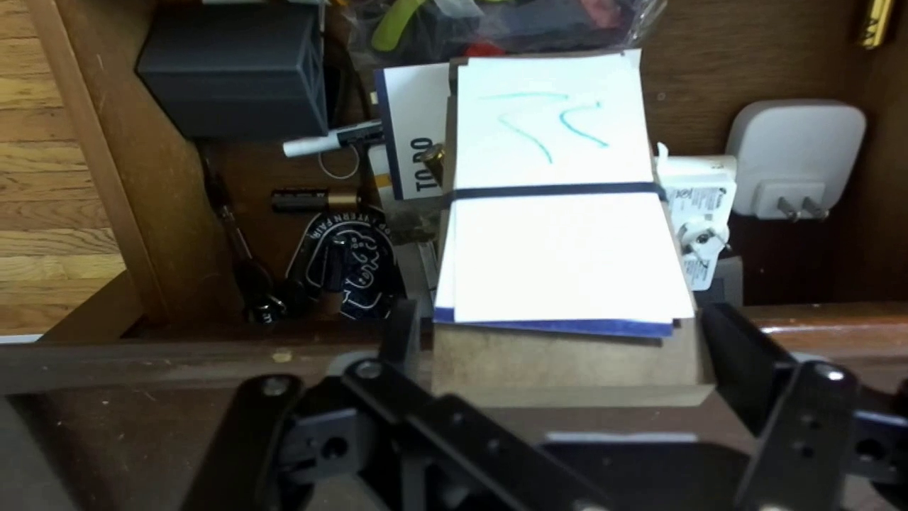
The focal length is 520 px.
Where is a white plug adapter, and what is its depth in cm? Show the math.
Pixel: (796, 137)
Edge pixels: (792, 219), (797, 100)
Apparent size = √((797 − 792)² + (219 − 100)²) = 119 px
Physical size ≈ 5.8 cm
Depth = focal length × physical size ÷ apparent size = 520 × 5.8 ÷ 119 = 25.3 cm
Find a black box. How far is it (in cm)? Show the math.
Pixel: (228, 66)
Edge pixels: (139, 75), (322, 70)
Apparent size = √((322 − 139)² + (75 − 70)²) = 183 px
Physical size ≈ 8.0 cm
Depth = focal length × physical size ÷ apparent size = 520 × 8.0 ÷ 183 = 22.7 cm
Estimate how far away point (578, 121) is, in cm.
20.9
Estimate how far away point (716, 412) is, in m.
0.22
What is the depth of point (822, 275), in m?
0.30
